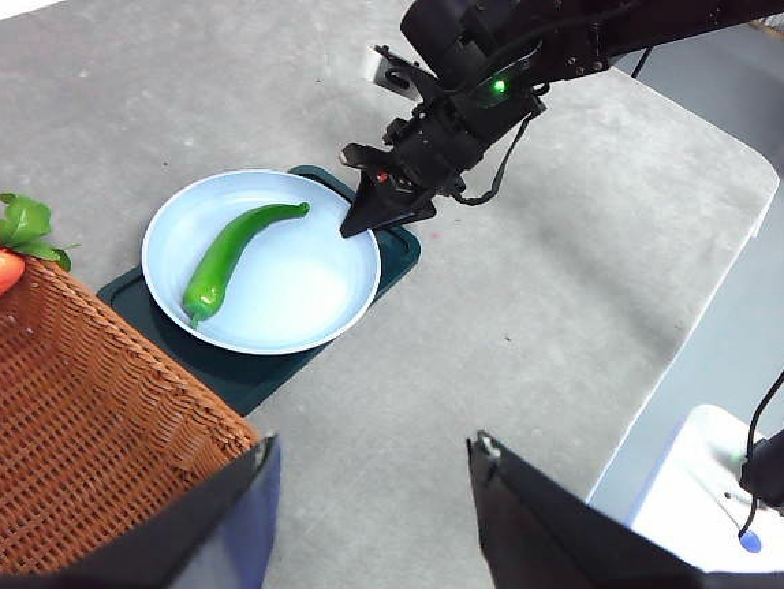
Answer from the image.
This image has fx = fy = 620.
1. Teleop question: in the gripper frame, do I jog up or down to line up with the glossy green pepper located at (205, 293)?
Move the gripper down.
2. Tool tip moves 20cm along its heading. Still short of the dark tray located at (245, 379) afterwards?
yes
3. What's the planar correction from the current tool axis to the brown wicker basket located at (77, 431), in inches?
You'd move 8.2in to the left and 5.7in down.
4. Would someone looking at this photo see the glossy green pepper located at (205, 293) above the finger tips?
Yes.
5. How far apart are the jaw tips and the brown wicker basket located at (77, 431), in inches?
That's about 14.4in.
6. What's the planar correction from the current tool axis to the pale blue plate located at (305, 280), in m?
It's 0.066m to the left and 0.083m down in the gripper's frame.
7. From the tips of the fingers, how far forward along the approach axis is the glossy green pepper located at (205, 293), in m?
Still 0.359m.
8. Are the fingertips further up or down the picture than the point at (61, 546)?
The fingertips are further up in the picture.
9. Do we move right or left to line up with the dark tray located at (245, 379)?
From what I can see, left.
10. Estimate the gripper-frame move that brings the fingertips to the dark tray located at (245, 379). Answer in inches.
In the gripper's own frame, the offset from the fingertips to the dark tray located at (245, 379) is 4.1in to the left, 5.4in down and 13.0in forward.
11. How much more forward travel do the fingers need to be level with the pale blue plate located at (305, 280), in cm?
Something like 42.4cm.
